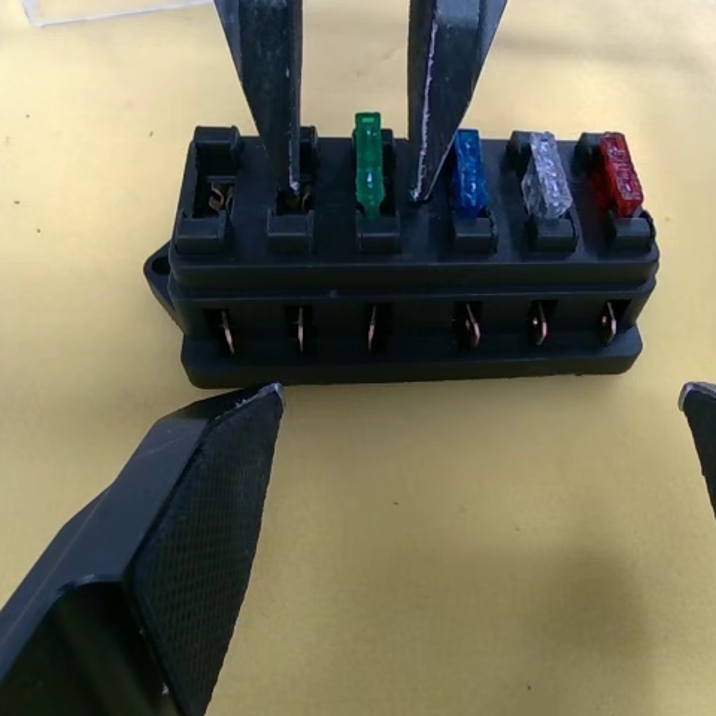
**Question:** Any idea how wide the fuse box located at (406, 291) is (millimetres)? Roughly is fine.
**Answer:** I'd estimate 49 mm.

**Question:** Sanity check: how long is the fuse box located at (406, 291) really (millimetres)? Roughly is fine.
**Answer:** My estimate is 103 mm.

